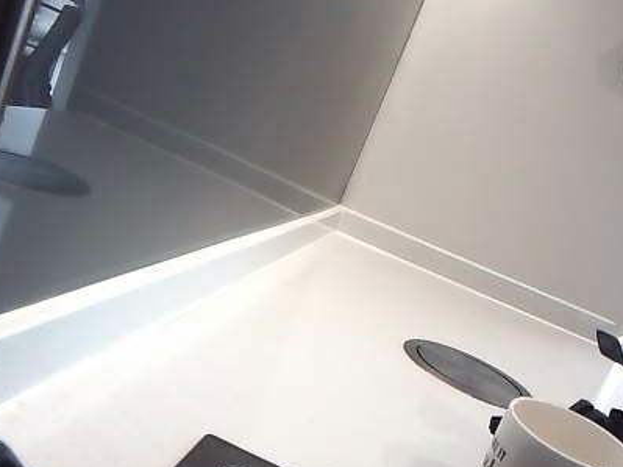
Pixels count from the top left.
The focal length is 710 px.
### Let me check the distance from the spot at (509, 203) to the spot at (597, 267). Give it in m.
My estimate is 0.194 meters.

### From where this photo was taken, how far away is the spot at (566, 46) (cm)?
Roughly 124.3 centimeters from the viewpoint.

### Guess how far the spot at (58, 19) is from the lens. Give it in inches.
15.4 inches from the camera.

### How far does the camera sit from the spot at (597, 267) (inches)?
Maybe 49.9 inches.

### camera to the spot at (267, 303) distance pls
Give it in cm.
Somewhere near 80.5 centimeters.

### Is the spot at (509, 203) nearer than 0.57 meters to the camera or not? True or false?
False

